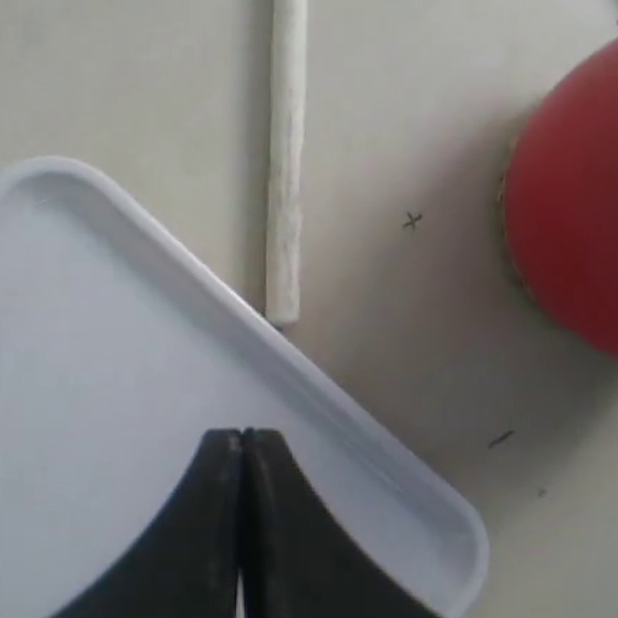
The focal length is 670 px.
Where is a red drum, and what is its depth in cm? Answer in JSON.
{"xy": [593, 186], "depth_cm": 23.4}
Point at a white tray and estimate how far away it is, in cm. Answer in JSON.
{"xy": [7, 418], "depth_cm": 26.7}
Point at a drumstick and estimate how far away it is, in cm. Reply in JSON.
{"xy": [289, 298], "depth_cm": 28.7}
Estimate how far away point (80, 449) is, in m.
0.272
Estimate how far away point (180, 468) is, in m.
0.279
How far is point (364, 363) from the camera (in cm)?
29.3
